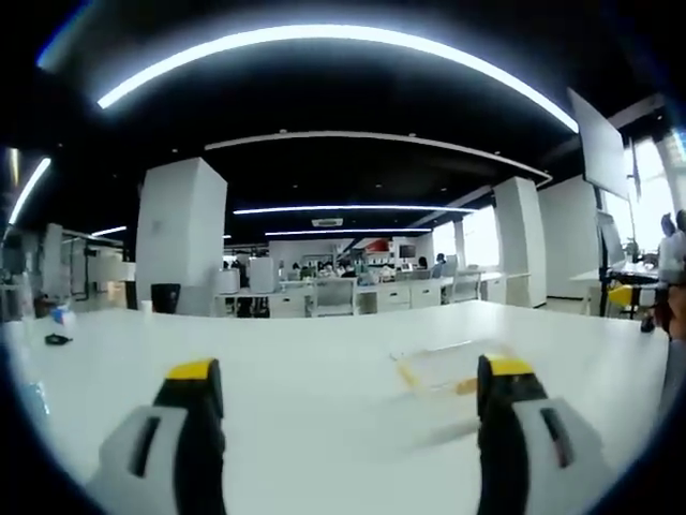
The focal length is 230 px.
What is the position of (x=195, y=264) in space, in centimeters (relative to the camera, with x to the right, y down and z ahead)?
(-196.4, 10.0, 246.3)

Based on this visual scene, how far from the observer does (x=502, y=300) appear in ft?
8.94

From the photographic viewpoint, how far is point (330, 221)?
5289 millimetres

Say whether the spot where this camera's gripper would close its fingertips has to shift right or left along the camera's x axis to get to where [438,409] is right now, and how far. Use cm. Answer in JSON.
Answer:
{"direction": "right", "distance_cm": 14.9}

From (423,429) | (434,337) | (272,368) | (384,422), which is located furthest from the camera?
(434,337)

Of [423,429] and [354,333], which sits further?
[354,333]

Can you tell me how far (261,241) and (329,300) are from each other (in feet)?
11.84

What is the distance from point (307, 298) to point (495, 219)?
5.03 metres

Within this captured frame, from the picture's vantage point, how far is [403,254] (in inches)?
204.84

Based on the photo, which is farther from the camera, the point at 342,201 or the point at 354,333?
the point at 342,201

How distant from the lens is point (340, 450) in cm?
20.8

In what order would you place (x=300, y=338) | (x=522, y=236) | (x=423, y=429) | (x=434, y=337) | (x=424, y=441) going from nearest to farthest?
(x=424, y=441)
(x=423, y=429)
(x=434, y=337)
(x=300, y=338)
(x=522, y=236)

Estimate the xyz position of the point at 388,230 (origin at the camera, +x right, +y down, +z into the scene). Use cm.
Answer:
(102.3, -65.0, 542.4)

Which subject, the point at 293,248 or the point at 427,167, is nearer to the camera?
the point at 427,167

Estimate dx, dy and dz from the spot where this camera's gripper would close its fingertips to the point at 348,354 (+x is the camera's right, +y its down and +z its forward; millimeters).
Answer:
(9, 216, 453)

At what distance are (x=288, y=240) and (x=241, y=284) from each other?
269.6 centimetres

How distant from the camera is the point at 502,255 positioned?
4.11 meters

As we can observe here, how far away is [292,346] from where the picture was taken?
654 mm

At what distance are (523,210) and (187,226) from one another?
223.06 inches

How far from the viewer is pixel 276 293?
2426mm

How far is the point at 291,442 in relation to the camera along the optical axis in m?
0.22

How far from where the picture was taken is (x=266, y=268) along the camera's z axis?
97.91 inches

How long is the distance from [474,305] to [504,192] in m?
4.23

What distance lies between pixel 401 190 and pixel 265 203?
310.2cm

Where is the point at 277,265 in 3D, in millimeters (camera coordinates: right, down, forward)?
(-852, 107, 2679)

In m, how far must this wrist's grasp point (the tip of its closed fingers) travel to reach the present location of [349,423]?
0.25

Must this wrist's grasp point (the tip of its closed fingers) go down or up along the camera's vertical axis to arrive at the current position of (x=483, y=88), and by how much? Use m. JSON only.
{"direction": "up", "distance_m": 1.951}
